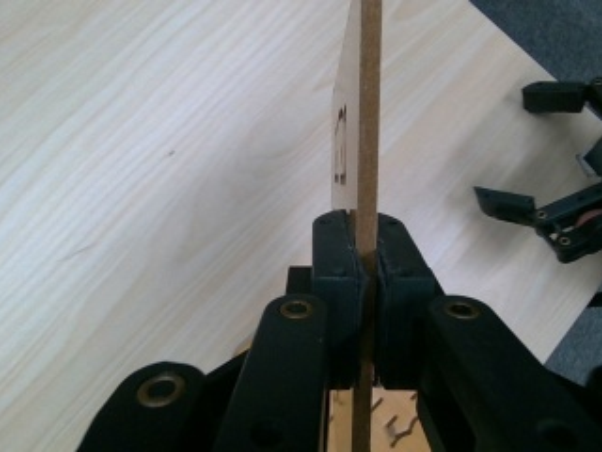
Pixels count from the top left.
Could you figure out which of the spot at pixel column 580, row 21 and the spot at pixel column 91, row 55 is farther away?
The spot at pixel column 580, row 21 sits farther back.

Report the depth value at the spot at pixel column 31, row 194. Report lengths in millimetres.
281 mm, roughly.

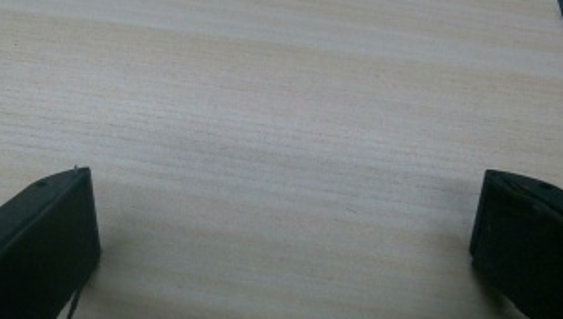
Could you figure out which of the spot at pixel column 374, row 232 and the spot at pixel column 554, row 121 is farther away?
The spot at pixel column 554, row 121 sits farther back.

Report the depth value at the spot at pixel column 308, row 287. Report lengths in millimetres.
96 mm, roughly.

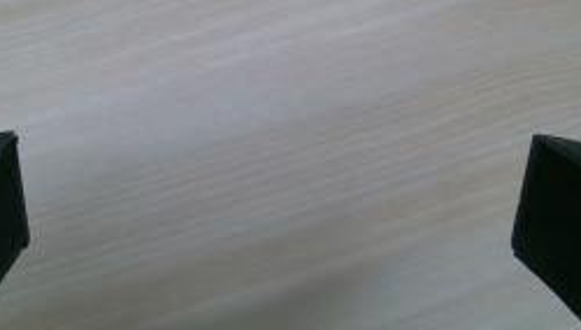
Report the depth value at the spot at pixel column 168, row 287. Report lengths in millimetres.
126 mm, roughly.

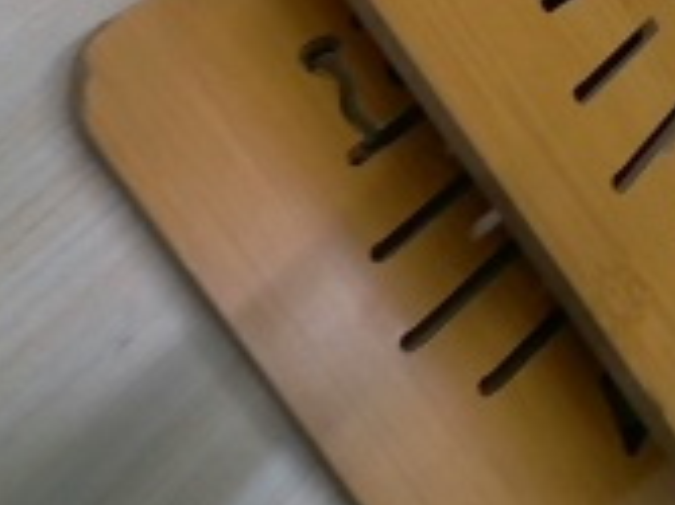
Report the depth value at the spot at pixel column 584, row 325. Report lengths in millimetres.
141 mm, roughly.

